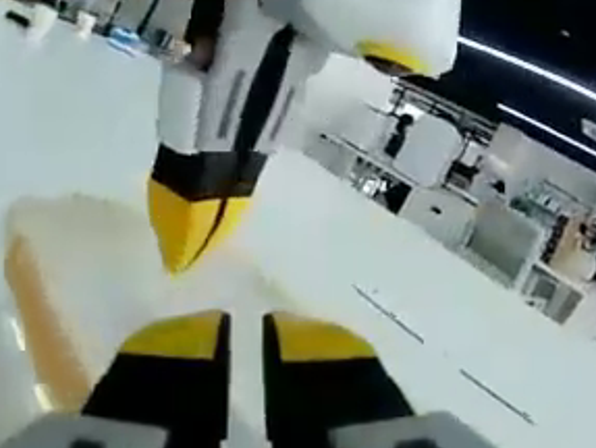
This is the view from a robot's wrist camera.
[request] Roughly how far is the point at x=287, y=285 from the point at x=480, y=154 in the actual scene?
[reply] 5.496 m
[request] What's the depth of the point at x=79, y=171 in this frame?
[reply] 0.427 m
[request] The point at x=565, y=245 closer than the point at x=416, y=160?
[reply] yes
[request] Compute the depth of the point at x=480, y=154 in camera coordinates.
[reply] 5.325 m
